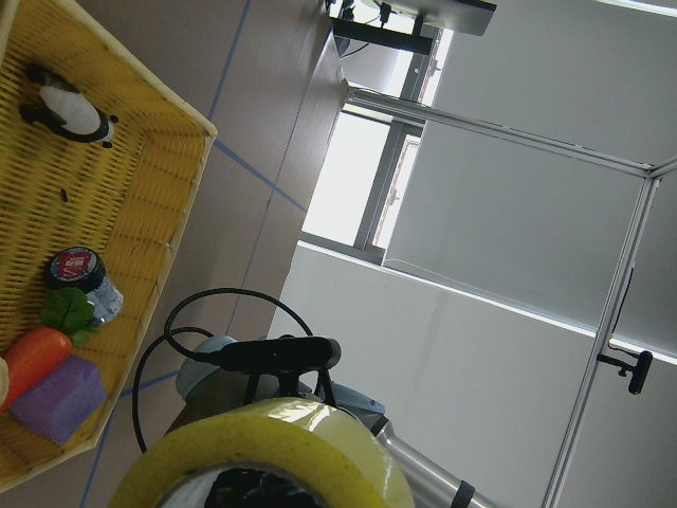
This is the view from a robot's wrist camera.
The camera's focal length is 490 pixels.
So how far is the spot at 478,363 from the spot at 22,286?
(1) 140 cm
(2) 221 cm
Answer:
2
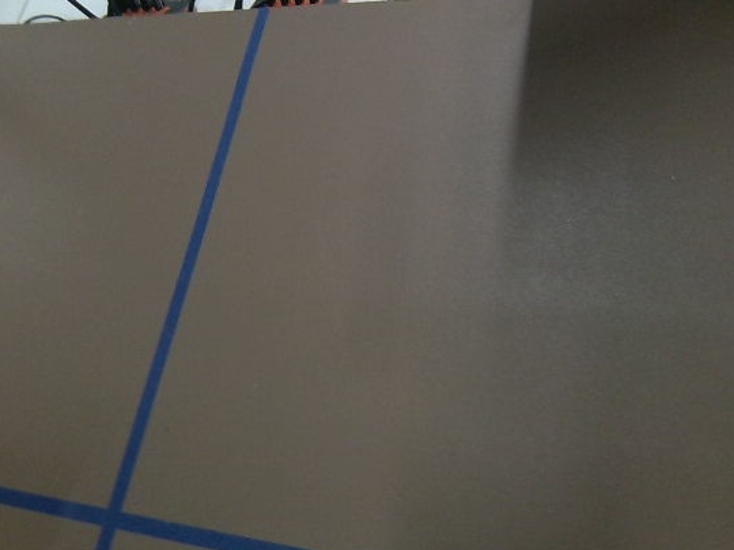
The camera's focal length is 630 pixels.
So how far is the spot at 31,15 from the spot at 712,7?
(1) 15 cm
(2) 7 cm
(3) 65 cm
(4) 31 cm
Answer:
3
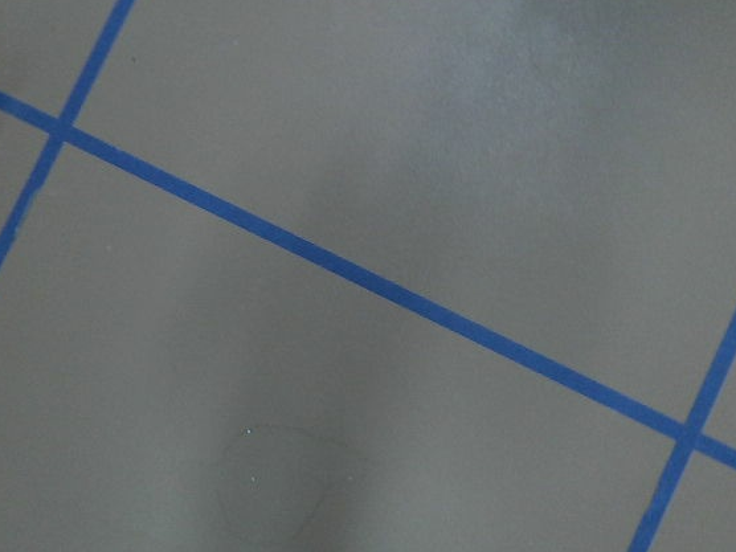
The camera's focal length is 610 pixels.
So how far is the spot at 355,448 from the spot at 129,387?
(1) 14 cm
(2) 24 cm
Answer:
1
